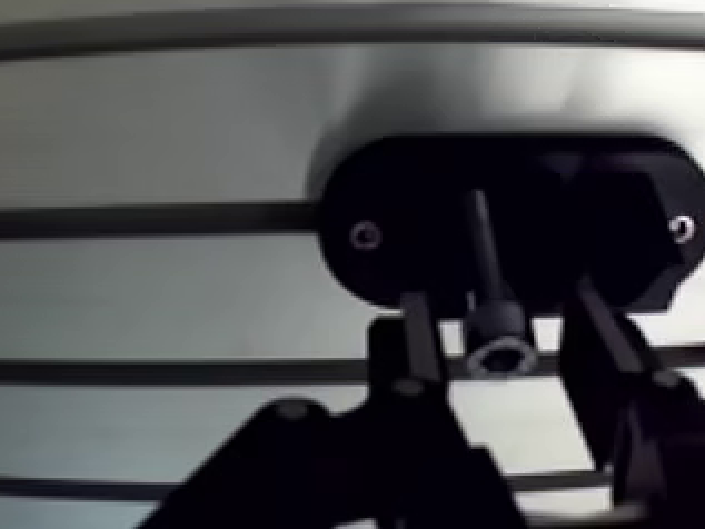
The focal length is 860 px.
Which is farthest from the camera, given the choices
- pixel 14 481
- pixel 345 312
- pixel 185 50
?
pixel 14 481

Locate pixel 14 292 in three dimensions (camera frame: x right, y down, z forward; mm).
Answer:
(-95, 8, 226)

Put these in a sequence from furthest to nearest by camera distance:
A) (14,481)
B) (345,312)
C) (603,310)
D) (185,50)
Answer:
(14,481), (345,312), (185,50), (603,310)

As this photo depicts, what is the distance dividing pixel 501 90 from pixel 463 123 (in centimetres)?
1.2

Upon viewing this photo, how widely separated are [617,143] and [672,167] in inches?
0.63

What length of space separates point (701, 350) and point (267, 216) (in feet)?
0.456

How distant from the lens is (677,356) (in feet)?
0.816

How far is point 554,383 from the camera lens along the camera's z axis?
0.249m

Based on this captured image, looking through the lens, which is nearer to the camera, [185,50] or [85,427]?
[185,50]

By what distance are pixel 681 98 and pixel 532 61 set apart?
0.137 ft

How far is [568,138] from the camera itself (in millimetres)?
206

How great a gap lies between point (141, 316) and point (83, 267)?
0.021 m

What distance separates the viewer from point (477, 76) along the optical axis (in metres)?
0.199

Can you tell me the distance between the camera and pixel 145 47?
195 millimetres

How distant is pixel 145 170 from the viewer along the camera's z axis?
0.209 meters

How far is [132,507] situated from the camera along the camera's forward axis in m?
0.272

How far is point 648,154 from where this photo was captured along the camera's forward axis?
20.4 cm

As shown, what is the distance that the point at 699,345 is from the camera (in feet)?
0.816

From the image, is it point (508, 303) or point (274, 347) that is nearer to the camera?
point (508, 303)

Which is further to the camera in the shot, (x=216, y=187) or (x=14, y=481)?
(x=14, y=481)

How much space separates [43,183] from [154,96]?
1.53 inches

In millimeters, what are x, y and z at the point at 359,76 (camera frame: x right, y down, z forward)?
(2, -44, 199)

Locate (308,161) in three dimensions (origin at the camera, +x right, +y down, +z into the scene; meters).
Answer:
(-0.011, -0.025, 0.209)
